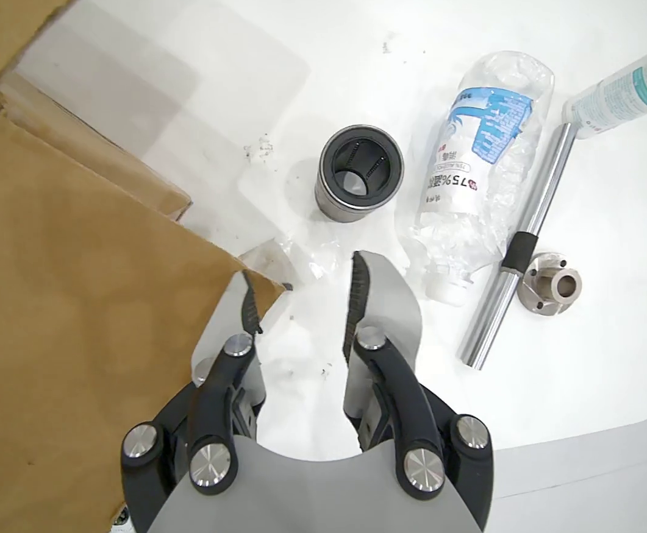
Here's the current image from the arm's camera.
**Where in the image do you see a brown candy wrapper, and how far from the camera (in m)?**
no brown candy wrapper in this image

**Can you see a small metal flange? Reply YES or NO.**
YES

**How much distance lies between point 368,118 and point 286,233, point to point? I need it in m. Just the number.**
0.122

